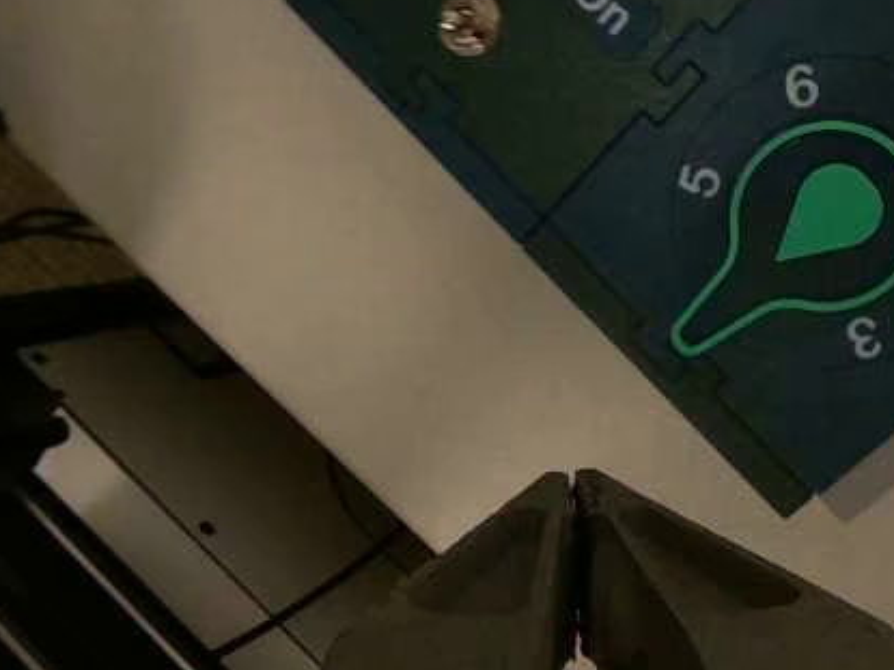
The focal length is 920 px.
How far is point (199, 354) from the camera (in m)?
0.62
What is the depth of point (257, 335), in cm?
37.9
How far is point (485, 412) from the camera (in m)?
0.35
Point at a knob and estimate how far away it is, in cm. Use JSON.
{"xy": [821, 225], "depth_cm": 20.0}
